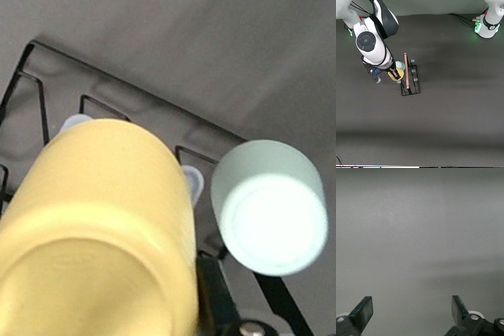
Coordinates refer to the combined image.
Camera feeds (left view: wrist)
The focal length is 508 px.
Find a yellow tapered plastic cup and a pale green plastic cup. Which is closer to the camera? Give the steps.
Yellow tapered plastic cup: pixel (89, 271), depth ≈ 12.2 cm
Pale green plastic cup: pixel (269, 206), depth ≈ 26.9 cm
Depths: 12.2 < 26.9
Closer to the camera: yellow tapered plastic cup
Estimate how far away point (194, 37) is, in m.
0.402
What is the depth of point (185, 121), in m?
0.419
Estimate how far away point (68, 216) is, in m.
0.122
